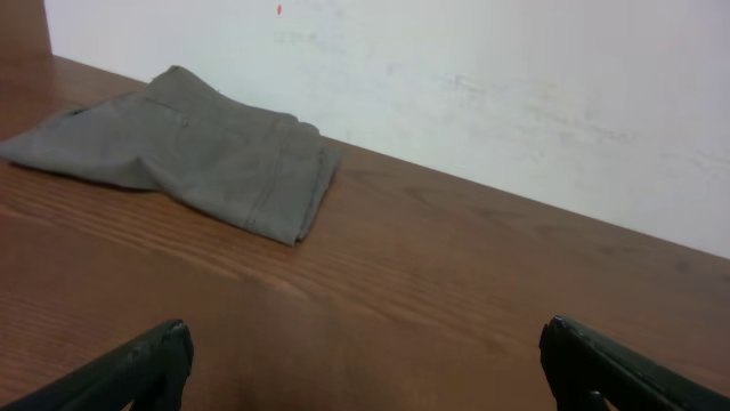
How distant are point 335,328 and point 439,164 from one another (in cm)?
37.6

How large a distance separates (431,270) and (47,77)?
0.577 metres

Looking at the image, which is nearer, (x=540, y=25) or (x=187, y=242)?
(x=187, y=242)

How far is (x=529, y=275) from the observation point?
17.10 inches

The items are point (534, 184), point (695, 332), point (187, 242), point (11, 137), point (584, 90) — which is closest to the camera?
point (187, 242)

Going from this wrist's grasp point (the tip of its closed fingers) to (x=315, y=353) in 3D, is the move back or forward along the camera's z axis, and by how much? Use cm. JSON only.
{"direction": "forward", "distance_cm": 17.7}

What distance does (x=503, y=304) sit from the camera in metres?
0.377

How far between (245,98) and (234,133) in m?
0.152

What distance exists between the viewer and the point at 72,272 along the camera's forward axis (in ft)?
0.889

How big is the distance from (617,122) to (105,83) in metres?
0.758

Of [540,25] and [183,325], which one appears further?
[540,25]

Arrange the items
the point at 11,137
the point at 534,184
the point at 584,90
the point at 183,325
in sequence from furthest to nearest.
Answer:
the point at 534,184, the point at 584,90, the point at 11,137, the point at 183,325

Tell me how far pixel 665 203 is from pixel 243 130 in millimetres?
661

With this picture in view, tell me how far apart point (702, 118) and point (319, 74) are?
560mm

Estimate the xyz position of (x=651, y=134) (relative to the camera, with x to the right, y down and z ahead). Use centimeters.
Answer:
(42.4, -10.8, 54.7)

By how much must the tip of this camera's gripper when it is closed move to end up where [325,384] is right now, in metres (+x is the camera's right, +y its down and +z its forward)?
(-0.028, 0.089, 0.160)

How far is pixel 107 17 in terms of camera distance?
1.768 ft

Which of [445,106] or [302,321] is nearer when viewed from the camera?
[302,321]

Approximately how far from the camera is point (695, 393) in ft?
0.189

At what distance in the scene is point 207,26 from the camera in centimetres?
53.4

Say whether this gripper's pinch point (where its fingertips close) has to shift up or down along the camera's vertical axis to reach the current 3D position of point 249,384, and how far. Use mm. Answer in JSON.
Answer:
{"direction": "down", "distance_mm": 82}

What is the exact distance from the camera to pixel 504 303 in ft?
1.246

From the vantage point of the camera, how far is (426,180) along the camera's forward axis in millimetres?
568

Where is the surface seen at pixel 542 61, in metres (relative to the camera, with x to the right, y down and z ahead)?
(0.244, -0.203, 0.514)

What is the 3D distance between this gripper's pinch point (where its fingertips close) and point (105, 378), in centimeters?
5.5

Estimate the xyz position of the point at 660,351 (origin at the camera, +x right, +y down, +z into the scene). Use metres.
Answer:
(0.310, 0.153, 0.387)

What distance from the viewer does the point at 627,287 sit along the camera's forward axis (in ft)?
1.560
